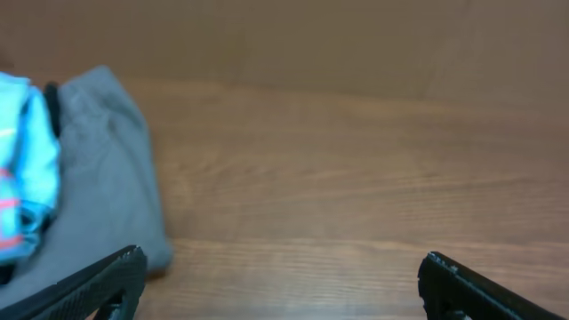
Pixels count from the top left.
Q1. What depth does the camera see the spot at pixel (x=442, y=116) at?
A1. 580mm

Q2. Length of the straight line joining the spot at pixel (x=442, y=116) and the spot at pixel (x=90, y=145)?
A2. 595mm

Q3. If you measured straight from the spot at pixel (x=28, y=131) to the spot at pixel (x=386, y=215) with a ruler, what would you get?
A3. 377mm

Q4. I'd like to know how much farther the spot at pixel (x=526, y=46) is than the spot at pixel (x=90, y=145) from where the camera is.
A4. 284mm

